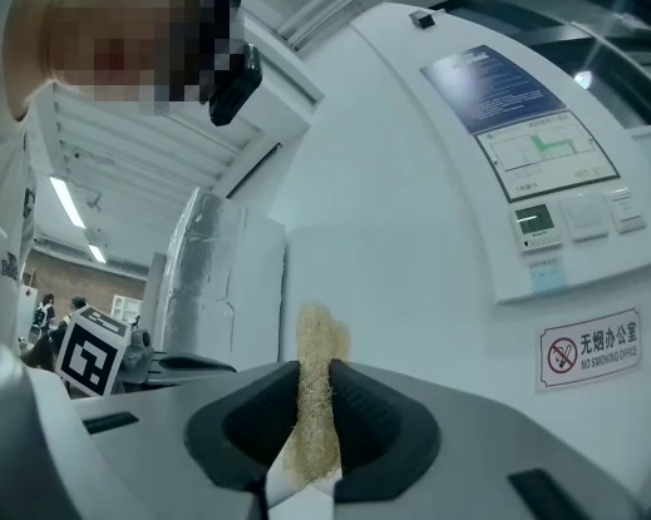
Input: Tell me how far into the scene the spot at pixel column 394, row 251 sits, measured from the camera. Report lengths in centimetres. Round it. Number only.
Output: 47
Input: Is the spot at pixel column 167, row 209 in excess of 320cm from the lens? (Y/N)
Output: N
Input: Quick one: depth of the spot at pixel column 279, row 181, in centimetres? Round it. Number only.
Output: 102
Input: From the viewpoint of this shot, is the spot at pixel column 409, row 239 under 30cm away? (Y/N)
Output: N
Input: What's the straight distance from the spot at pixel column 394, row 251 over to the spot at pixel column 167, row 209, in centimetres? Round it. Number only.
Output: 275
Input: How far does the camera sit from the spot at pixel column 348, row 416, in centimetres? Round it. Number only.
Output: 8
